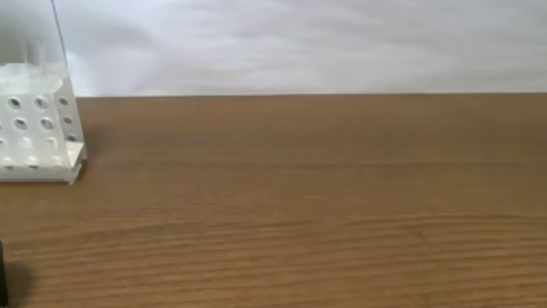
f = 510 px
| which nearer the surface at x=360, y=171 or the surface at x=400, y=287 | the surface at x=400, y=287 |
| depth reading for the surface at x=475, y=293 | 0.339 m |
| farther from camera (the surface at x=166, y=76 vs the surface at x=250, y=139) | the surface at x=166, y=76 |
